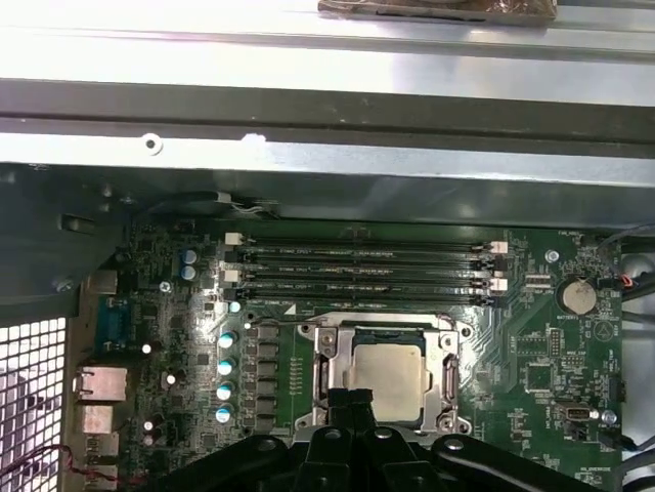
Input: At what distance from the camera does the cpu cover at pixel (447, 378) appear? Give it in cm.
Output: about 23.1 centimeters
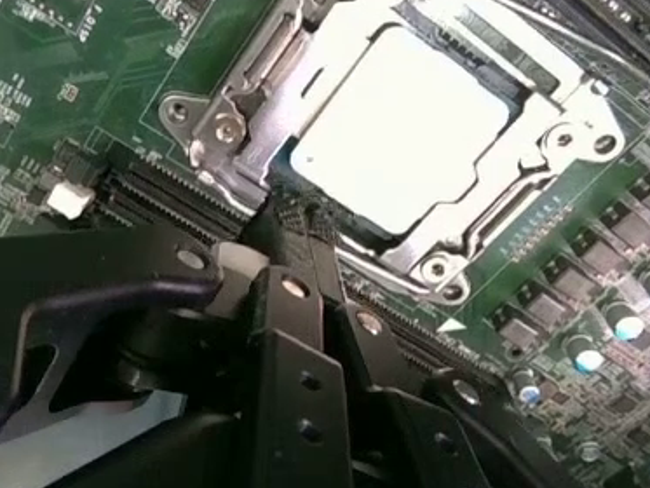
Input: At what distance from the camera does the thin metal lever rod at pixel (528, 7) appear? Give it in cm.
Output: about 16.7 centimeters
